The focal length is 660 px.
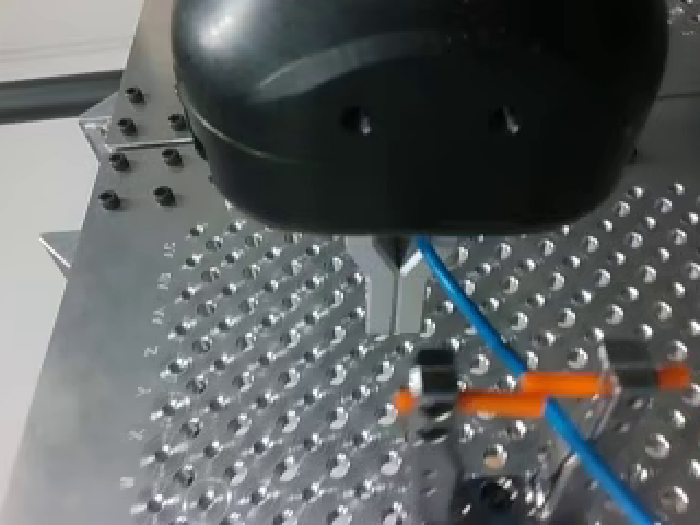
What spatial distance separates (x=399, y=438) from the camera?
0.848ft

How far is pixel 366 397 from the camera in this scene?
0.271 m

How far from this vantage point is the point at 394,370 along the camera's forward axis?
0.278 meters

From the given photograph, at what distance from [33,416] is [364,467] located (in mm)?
143

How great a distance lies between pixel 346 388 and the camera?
0.902ft

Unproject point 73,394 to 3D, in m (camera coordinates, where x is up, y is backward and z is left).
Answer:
(-0.057, -0.285, 0.119)

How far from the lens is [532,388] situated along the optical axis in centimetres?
8.9

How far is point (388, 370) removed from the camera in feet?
0.920

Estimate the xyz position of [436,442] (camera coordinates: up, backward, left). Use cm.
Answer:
(-2.6, -9.4, -1.2)

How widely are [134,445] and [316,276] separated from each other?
0.356 feet

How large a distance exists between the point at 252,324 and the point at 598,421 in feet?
0.737

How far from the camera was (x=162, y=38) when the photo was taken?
45.5cm

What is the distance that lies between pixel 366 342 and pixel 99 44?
162.3 centimetres

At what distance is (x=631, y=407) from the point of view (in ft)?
0.280

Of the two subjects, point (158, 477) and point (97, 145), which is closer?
point (158, 477)

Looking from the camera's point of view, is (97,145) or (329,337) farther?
(97,145)

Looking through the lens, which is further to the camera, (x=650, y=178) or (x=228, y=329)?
(x=650, y=178)

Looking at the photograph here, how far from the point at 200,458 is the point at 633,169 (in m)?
0.251

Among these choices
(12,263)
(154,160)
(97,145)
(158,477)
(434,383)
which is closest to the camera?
(434,383)

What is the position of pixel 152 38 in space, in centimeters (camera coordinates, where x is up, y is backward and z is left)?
(15.1, -45.5, 13.4)

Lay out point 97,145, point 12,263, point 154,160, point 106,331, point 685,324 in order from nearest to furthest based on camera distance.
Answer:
point 685,324, point 106,331, point 154,160, point 97,145, point 12,263

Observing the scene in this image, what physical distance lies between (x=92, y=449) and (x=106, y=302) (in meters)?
0.075

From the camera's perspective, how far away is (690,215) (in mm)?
319
